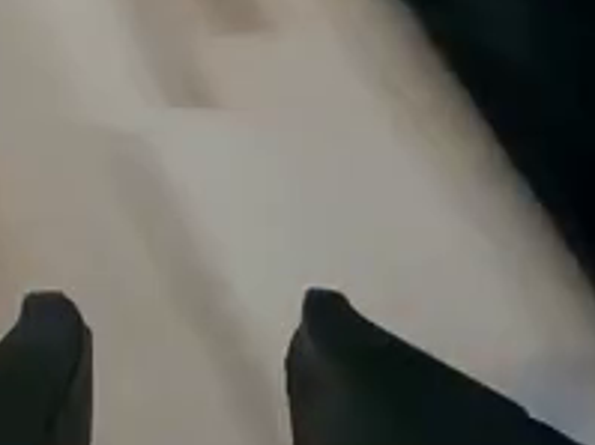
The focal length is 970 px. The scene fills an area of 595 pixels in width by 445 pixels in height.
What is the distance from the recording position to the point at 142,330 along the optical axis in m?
0.305

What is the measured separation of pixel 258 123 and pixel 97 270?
0.090m

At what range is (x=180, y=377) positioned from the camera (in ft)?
0.992

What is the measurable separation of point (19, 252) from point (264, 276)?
0.272 ft

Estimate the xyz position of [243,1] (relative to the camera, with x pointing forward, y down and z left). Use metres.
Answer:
(0.391, -0.089, 0.023)

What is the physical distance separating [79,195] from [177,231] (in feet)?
0.116

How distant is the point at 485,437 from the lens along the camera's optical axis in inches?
2.96

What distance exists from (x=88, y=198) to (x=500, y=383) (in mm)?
151

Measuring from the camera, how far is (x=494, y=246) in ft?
1.235

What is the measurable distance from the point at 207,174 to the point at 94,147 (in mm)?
41

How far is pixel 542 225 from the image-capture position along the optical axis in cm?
39.0

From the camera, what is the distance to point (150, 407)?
29.4cm

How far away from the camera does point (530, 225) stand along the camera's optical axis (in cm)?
38.8

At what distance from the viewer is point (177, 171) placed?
1.112ft

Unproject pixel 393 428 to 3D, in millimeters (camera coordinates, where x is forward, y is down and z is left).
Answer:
(79, 16, -7)

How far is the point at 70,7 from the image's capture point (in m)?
0.357

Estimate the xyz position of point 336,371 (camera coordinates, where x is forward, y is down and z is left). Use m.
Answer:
(0.090, 0.013, -0.003)

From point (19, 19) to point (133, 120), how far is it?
5.9cm
